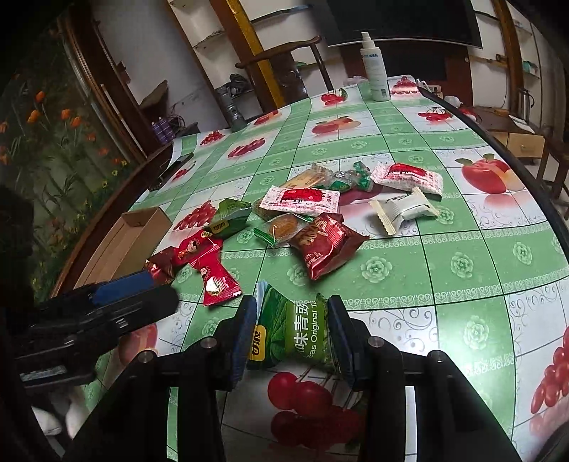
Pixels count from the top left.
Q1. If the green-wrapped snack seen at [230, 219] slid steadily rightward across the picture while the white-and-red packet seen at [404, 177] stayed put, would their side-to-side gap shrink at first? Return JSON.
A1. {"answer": "yes"}

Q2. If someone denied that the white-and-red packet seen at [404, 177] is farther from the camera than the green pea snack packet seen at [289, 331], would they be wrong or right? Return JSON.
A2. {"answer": "wrong"}

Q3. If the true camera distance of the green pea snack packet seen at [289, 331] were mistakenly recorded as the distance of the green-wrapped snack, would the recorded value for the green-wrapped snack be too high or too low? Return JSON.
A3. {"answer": "too low"}

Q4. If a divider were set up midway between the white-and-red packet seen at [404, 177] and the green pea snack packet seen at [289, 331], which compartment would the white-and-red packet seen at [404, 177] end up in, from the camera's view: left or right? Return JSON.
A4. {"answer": "right"}

